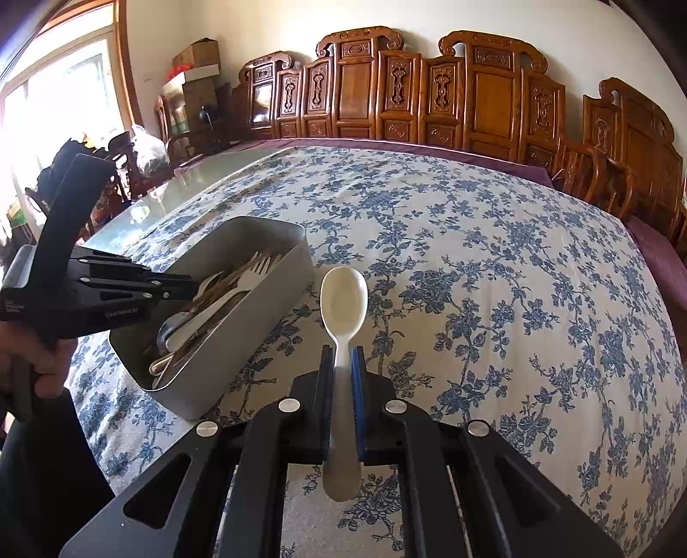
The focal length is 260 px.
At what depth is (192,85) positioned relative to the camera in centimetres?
125.8

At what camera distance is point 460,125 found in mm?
953

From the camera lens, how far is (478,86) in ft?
2.65

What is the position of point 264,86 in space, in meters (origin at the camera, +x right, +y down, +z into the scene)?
(-0.524, -1.379, 1.342)

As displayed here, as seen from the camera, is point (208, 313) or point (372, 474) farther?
point (208, 313)

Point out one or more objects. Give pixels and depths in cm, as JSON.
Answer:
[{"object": "spoon", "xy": [343, 301], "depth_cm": 15.3}]

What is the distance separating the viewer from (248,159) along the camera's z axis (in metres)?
0.72

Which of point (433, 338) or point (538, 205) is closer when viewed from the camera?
point (433, 338)

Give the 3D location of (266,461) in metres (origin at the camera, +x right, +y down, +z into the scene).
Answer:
(-0.019, 0.044, 0.055)

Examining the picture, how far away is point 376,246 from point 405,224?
0.210 ft

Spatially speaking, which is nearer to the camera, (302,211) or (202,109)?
(302,211)

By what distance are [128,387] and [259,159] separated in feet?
2.30

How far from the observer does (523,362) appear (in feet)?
0.60

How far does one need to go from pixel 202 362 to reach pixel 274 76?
6.086 ft

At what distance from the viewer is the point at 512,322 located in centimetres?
21.3

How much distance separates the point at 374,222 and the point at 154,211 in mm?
567

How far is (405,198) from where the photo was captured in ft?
1.33

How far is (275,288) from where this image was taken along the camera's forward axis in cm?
22.1
